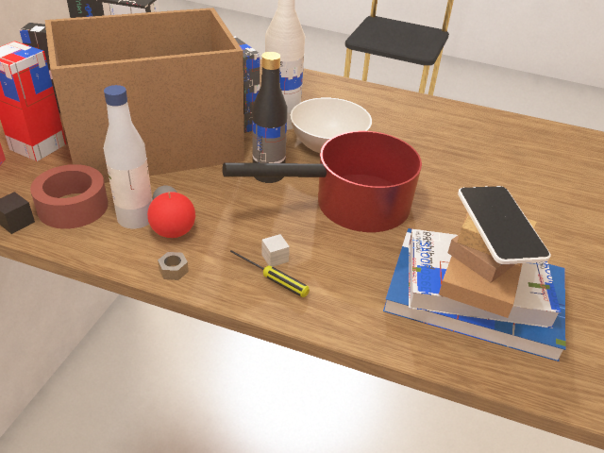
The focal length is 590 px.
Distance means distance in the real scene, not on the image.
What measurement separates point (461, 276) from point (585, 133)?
0.690m

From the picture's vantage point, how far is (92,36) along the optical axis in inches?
41.92

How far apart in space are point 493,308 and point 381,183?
37.8 cm

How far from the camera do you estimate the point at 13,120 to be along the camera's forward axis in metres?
1.043

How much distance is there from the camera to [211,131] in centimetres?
105.4

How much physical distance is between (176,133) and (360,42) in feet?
6.454

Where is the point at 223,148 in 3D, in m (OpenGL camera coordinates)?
(-0.145, 0.144, -1.086)

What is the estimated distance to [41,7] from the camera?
1.397m

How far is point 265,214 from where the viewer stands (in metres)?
1.000

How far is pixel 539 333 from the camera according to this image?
796 millimetres

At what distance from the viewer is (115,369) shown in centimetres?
186.6

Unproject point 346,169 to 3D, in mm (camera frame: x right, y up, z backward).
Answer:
(83, 106, -1087)

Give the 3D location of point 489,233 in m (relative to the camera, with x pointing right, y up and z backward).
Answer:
(0.243, -0.009, -0.757)

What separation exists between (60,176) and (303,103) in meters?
0.479

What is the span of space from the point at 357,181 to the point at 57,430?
1.216m

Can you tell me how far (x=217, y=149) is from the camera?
108.3cm

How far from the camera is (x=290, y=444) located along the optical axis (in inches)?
66.93

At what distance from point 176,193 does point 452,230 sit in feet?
1.519
